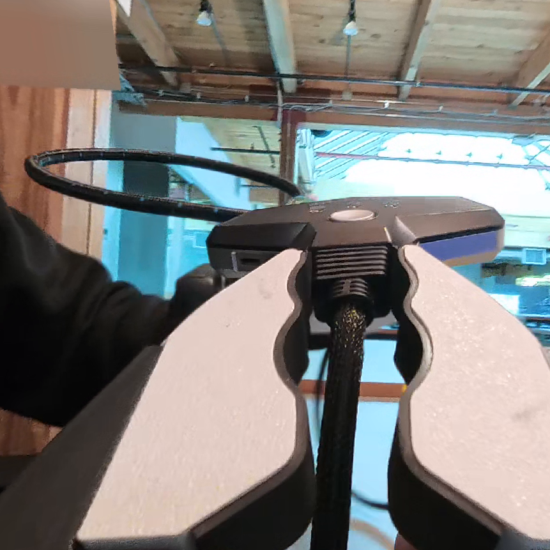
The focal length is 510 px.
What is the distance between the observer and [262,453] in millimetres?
74

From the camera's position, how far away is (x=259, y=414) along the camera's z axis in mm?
81

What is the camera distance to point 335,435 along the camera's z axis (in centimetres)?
10.9

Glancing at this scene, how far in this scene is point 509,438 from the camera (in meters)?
0.071

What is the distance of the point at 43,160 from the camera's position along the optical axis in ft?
0.791

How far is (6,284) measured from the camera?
483 millimetres

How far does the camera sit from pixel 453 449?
7.1 cm

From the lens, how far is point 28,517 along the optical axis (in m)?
0.070
